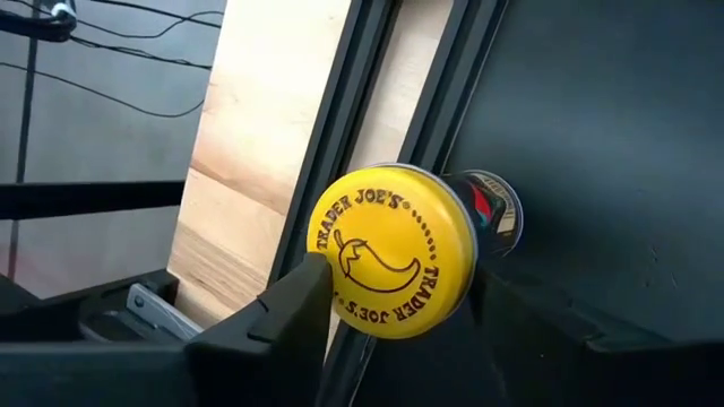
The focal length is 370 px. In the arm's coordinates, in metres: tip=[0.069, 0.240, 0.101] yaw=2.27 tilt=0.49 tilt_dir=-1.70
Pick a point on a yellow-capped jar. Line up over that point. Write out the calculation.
Yellow-capped jar: pixel (394, 251)
Spot straight below the gripper: (399, 271)
Gap right in the picture ≈ 0.004 m
Gap up in the picture ≈ 0.007 m
Picture right, in the arm's axes = (cos(yaw), sin(yaw)) = (cos(2.27), sin(2.27)) = (-0.644, 0.765)
Picture up, in the arm's axes = (-sin(yaw), cos(yaw)) = (-0.765, -0.644)
Move = gap right × picture right + gap up × picture up = 0.004 × (-0.644, 0.765) + 0.007 × (-0.765, -0.644) = (-0.008, -0.001) m
Target = tip + move = (0.069, 0.240) + (-0.008, -0.001) = (0.061, 0.239) m
Distance to move = √((-0.008)² + (-0.001)²) = 0.008 m
Already lined up (within 0.02 m)? 0.008 < 0.02, so yes
